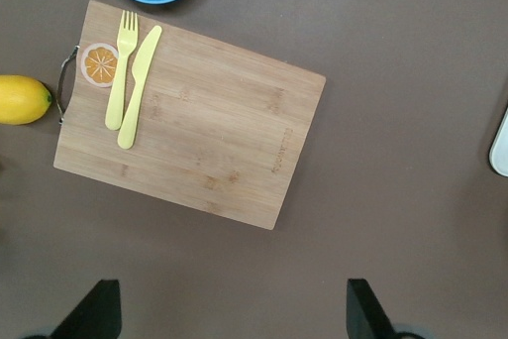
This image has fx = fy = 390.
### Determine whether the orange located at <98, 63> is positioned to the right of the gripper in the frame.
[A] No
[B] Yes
A

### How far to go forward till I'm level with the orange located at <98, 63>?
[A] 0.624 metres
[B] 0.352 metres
B

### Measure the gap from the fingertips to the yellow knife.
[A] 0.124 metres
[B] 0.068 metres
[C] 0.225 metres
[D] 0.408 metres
D

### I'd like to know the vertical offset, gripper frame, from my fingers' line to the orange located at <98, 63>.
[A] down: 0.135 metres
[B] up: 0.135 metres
B

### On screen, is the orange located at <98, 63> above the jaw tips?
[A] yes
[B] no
A

